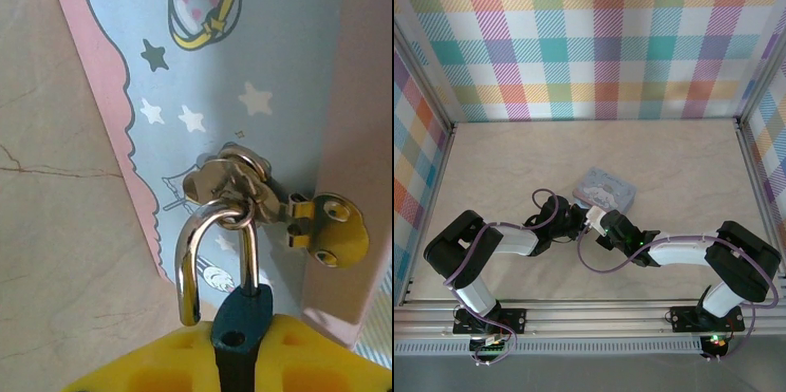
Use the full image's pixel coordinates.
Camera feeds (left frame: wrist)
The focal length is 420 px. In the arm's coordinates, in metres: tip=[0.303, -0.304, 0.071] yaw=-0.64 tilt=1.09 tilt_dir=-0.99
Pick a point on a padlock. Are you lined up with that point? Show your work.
Padlock: at (244, 311)
Going straight down, the gripper lands at: (65, 255)
Gap right in the picture ≈ 0.005 m
Gap up in the picture ≈ 0.006 m, ignoring height (the point only appears below the landing spot because of the viewpoint)
Picture right, in the arm's axes = (cos(yaw), sin(yaw)) = (cos(-0.64), sin(-0.64)) = (0.802, -0.597)
Picture up, in the arm's axes = (-sin(yaw), cos(yaw)) = (0.597, 0.802)
Move = gap right · picture right + gap up · picture up = 0.005 · (0.802, -0.597) + 0.006 · (0.597, 0.802) = (0.008, 0.002) m
Target = tip + move = (0.303, -0.304) + (0.008, 0.002) = (0.311, -0.302) m
Distance to move = √(0.008² + 0.002²) = 0.008 m
Lined up (within 0.02 m)? 0.008 < 0.02, so yes
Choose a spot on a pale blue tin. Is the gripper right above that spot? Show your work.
Pale blue tin: at (249, 28)
Going straight down, the gripper lands at: (65, 255)
Gap right in the picture ≈ 0.021 m
Gap up in the picture ≈ 0.062 m
Picture right, in the arm's axes = (cos(yaw), sin(yaw)) = (cos(-0.64), sin(-0.64)) = (0.802, -0.597)
Picture up, in the arm's axes = (-sin(yaw), cos(yaw)) = (0.597, 0.802)
Move = gap right · picture right + gap up · picture up = 0.021 · (0.802, -0.597) + 0.062 · (0.597, 0.802) = (0.054, 0.037) m
Target = tip + move = (0.303, -0.304) + (0.054, 0.037) = (0.357, -0.267) m
Distance to move = √(0.054² + 0.037²) = 0.065 m
Lined up (within 0.02 m)? 0.065 ≥ 0.02, so no
